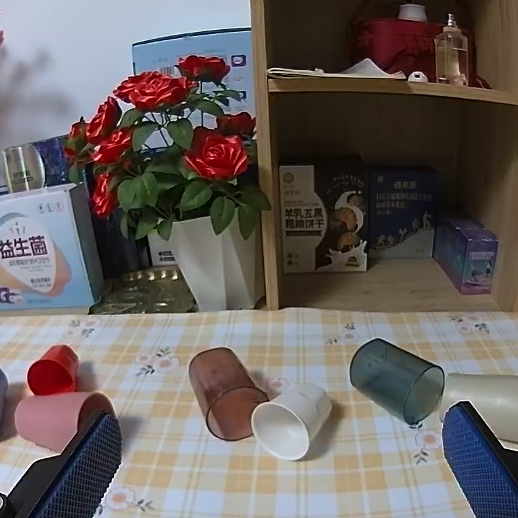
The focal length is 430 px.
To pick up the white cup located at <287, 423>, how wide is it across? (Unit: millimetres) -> About 58 millimetres
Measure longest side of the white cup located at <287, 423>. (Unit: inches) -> About 3.2 inches
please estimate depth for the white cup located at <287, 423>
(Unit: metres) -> About 0.423 metres
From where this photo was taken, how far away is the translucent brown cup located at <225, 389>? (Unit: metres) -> About 0.417 metres
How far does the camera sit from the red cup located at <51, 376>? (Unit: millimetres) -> About 495 millimetres
